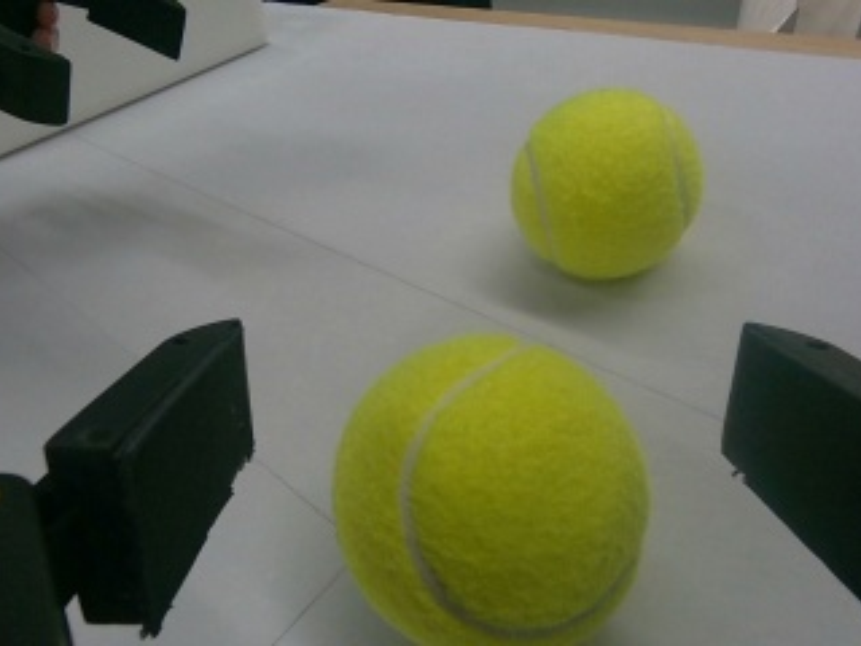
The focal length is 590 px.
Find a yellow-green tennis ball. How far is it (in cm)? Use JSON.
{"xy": [491, 475], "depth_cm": 10.7}
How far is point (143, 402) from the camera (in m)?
0.070
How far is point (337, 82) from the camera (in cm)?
42.8
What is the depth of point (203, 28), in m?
0.456
